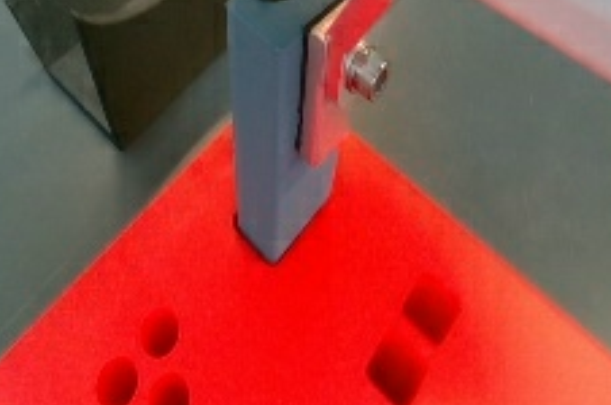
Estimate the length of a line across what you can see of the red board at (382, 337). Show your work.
Actual size ≈ 21.4 cm
Opposite edges: (25, 337), (585, 337)
Apparent size = 585 - 25 = 560 px
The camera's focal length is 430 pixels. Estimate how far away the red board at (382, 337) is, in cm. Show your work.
Depth = focal length * actual size / apparent size = 430 * 21.4 / 560 = 16.4 cm
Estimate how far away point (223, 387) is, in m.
0.15
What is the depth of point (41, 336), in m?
0.16
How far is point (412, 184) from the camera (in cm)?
19.1
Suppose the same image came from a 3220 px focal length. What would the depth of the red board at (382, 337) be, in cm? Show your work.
Depth = focal length * actual size / apparent size = 3220 * 21.4 / 560 = 123.0 cm
